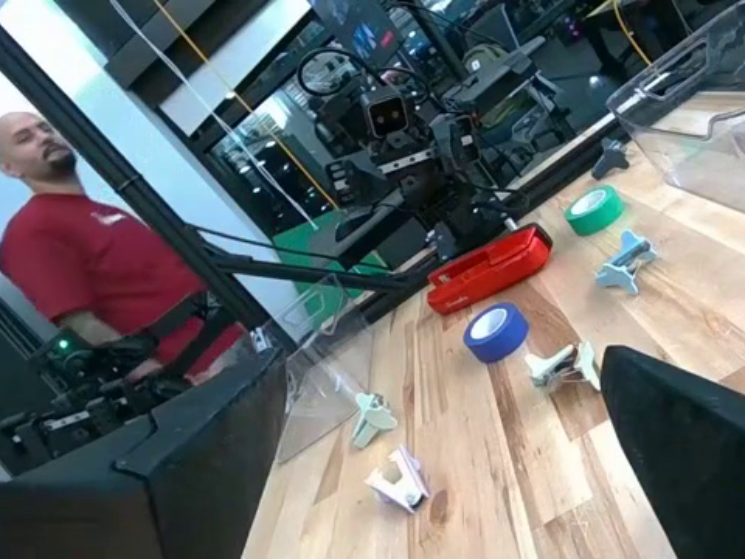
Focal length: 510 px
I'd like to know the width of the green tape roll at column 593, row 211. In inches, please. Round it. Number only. 2
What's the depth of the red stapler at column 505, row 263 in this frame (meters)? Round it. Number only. 0.58
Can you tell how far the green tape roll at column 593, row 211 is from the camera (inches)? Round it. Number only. 22
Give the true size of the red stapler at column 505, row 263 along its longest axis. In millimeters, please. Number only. 170
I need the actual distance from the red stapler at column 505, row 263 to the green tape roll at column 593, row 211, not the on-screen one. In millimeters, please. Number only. 111
